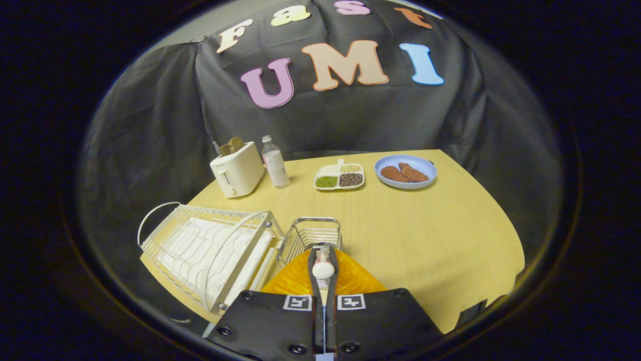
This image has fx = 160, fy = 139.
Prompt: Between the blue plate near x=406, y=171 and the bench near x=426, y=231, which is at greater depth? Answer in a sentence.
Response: I think the blue plate.

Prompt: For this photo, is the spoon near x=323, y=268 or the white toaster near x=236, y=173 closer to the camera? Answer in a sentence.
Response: The spoon is closer.

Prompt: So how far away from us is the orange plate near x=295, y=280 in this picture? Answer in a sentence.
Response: It's about 89 mm away.

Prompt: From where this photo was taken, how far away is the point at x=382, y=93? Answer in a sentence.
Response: It's about 559 mm away.

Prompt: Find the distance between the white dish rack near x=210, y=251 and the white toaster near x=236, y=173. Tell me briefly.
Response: About 285 mm.

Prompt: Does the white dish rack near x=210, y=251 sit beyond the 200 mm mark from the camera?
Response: yes

